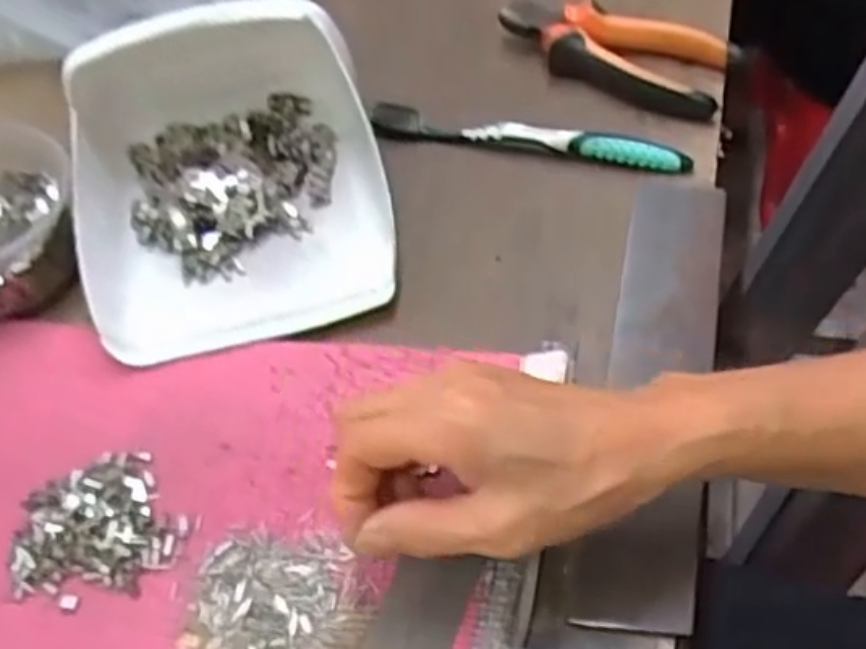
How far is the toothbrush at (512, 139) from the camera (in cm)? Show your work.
Edge pixels: (369, 118), (694, 162)
Actual size parallel to the image plane ~ 18.5 cm
Size in the image = sqrt((694 - 369)**2 + (162 - 118)**2) = 328 px
Focal length ~ 960 px
Distance = focal length * actual size / size in the image = 960 * 18.5 / 328 = 54.1 cm
